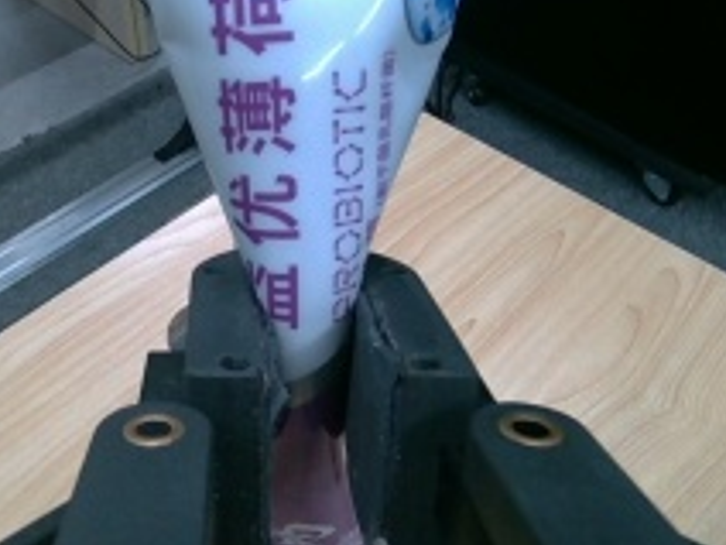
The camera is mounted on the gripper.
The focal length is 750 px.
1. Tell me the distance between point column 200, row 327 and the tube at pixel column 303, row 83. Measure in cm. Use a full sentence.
The tube at pixel column 303, row 83 lies at a distance from point column 200, row 327 of about 3.0 centimeters.
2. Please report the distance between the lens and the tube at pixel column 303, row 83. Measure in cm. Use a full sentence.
Looking through the camera, the tube at pixel column 303, row 83 is about 7.2 centimeters away.
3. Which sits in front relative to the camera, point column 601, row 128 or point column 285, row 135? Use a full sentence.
Looking at point column 601, row 128 and point column 285, row 135, what sits nearer the lens is point column 285, row 135.
